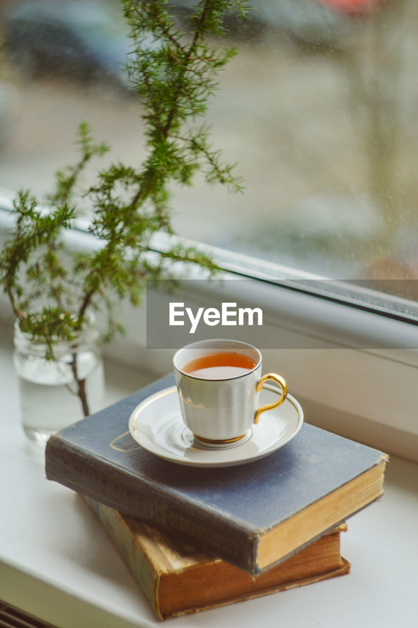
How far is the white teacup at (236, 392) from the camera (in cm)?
116.8
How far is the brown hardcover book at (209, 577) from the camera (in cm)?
113.6
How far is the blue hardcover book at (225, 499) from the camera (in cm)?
115.1
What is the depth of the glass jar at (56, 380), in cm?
133.0
